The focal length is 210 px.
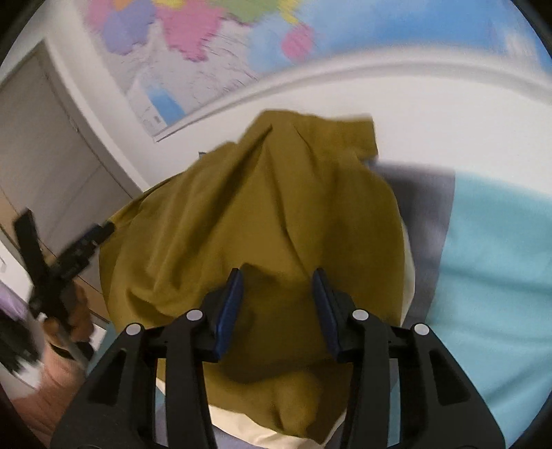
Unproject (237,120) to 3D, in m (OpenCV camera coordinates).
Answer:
(-0.053, -0.133, 0.251)

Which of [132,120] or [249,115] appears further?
[132,120]

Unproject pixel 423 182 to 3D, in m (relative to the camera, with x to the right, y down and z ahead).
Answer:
(0.127, -0.035, 0.152)

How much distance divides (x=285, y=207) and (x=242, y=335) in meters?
0.08

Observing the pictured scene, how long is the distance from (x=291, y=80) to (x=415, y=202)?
6.20 inches

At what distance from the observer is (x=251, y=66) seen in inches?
6.71

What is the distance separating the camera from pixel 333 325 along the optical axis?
0.07 meters

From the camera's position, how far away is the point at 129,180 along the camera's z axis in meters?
1.03

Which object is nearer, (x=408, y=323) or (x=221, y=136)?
(x=408, y=323)

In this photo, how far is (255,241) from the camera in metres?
0.13

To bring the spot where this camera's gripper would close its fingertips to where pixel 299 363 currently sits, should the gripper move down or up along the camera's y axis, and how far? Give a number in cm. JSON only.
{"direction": "down", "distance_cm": 3.3}

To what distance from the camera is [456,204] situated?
0.13 metres

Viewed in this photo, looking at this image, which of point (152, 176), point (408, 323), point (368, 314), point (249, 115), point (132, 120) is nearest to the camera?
point (368, 314)

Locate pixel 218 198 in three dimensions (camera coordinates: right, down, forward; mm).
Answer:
(-43, -17, 148)

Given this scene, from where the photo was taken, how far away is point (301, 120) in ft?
0.57

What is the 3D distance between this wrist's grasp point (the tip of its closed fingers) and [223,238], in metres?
0.04

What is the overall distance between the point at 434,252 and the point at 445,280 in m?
0.03

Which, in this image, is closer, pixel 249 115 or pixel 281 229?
pixel 281 229

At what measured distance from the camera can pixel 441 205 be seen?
144mm

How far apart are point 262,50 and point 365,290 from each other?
207 millimetres

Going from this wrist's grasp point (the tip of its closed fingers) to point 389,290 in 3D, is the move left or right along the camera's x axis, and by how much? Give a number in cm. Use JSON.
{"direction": "right", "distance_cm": 5.6}

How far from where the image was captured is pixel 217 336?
68mm

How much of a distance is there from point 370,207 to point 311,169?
47mm

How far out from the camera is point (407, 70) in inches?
3.88

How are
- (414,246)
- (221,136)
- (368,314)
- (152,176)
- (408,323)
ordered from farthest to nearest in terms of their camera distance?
(152,176), (221,136), (414,246), (408,323), (368,314)

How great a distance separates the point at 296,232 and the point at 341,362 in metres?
0.07

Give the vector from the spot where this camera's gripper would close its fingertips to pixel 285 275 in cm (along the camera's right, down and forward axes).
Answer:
(0.3, -0.8, -1.7)
